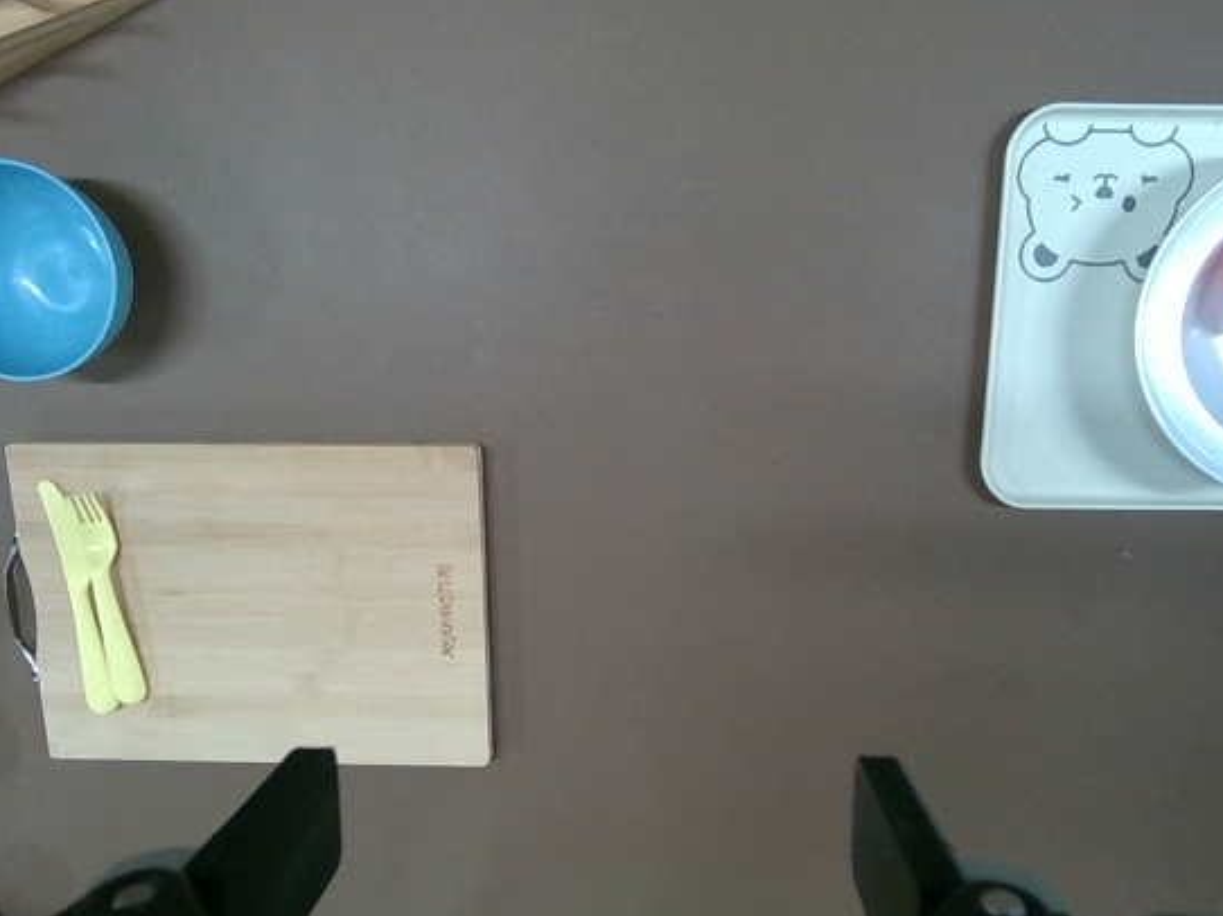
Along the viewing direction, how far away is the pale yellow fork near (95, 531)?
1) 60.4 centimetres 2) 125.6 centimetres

1

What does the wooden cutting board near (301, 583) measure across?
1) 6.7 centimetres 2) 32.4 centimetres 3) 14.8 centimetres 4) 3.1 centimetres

2

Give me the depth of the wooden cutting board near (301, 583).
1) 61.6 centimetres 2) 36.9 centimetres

1

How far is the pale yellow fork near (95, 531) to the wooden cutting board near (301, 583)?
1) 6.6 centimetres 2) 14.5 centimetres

2

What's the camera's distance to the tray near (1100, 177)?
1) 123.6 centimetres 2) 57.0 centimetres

2

